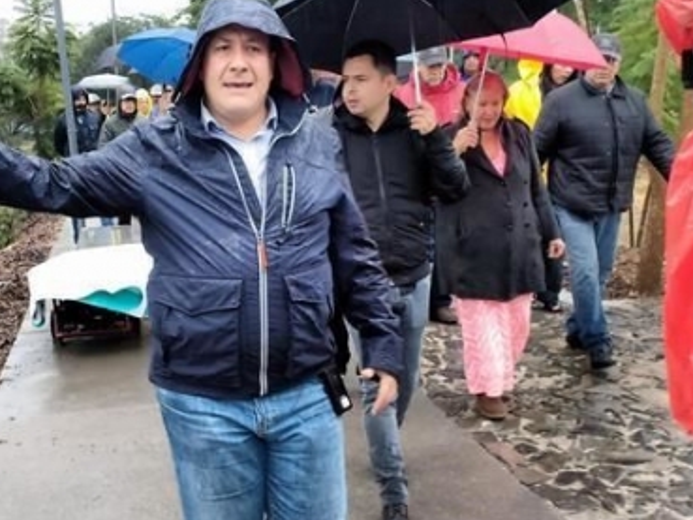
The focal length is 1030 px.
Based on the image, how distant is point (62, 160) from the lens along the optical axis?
2674 millimetres

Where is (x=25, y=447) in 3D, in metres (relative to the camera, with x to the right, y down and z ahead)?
(-1.58, 0.92, 5.04)

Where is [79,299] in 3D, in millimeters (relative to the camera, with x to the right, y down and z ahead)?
(-1670, 248, 6465)

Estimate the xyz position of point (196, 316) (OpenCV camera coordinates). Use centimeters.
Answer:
(-37, 14, 255)

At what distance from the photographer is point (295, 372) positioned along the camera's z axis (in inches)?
104

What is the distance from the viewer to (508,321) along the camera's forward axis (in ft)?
17.3

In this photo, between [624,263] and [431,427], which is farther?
[624,263]

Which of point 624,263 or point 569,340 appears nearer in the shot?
point 569,340

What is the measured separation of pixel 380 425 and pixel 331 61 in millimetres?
1633

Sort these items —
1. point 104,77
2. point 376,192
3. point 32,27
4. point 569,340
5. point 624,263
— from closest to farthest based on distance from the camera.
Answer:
point 376,192 < point 569,340 < point 624,263 < point 104,77 < point 32,27

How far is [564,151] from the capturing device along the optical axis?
619cm

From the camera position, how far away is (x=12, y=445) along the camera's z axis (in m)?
5.07

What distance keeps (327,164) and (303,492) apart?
0.90 meters

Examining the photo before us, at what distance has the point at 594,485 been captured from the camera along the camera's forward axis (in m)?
4.40

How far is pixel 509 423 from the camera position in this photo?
521 cm

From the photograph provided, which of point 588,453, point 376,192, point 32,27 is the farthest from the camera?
point 32,27

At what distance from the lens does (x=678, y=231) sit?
2.59 m

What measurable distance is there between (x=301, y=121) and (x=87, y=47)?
6983cm

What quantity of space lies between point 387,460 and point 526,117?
5050mm

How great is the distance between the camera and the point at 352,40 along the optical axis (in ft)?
14.3

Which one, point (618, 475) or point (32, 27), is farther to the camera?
point (32, 27)

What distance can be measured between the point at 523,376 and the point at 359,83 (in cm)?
269

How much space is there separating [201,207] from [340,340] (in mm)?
617
